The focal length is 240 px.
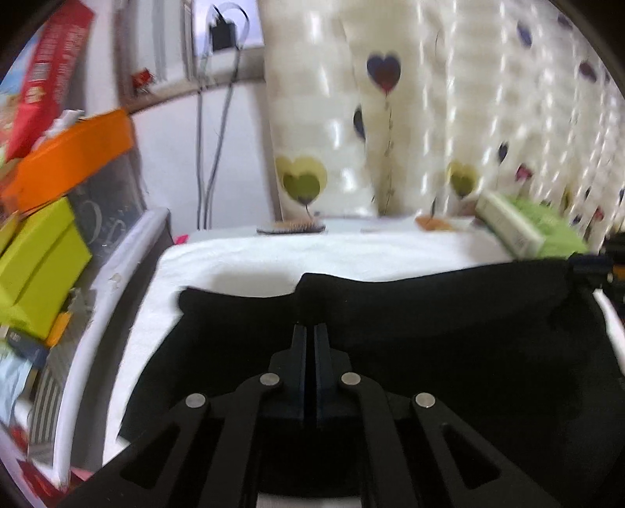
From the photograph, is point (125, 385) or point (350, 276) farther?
point (350, 276)

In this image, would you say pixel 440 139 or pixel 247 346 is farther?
pixel 440 139

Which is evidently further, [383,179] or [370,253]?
[383,179]

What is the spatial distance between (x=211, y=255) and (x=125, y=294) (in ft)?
0.53

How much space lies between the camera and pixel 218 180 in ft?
1.25

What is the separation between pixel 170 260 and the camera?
0.839ft

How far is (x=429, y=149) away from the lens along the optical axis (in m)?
0.27

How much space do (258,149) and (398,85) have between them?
23.7cm

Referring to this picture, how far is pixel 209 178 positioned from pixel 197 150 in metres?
0.06

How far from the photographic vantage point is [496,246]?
0.909ft

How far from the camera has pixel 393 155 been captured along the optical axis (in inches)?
12.02

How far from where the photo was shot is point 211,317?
0.16 meters

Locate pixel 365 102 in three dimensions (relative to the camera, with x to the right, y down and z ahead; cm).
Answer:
(7.9, -23.1, 27.1)

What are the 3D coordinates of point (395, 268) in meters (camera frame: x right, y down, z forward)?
(0.092, 0.000, 0.246)

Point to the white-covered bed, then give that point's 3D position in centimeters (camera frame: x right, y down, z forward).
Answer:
(273, 258), at (-3.8, -1.2, 25.7)

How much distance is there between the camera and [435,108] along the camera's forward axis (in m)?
0.24

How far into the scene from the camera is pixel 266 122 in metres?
0.32

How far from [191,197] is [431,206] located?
41.3 cm
